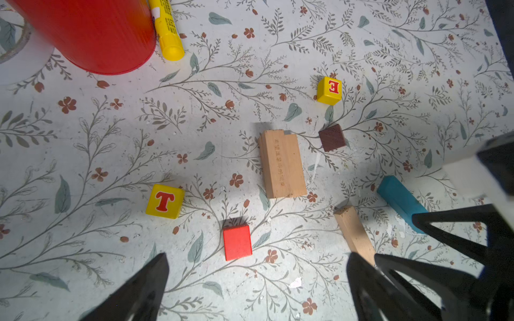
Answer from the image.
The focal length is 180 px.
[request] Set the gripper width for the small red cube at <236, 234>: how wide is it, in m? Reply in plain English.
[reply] The real width of the small red cube at <236, 234> is roughly 0.030 meters.
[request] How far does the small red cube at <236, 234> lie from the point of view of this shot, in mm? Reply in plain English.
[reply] Seen from the camera, the small red cube at <236, 234> lies at a depth of 200 millimeters.
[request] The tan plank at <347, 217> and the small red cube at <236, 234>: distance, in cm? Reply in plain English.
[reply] The small red cube at <236, 234> lies at a distance from the tan plank at <347, 217> of about 14.6 centimeters.
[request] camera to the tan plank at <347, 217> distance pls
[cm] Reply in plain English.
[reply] Measured from the camera, the tan plank at <347, 217> is 23.7 centimeters away.
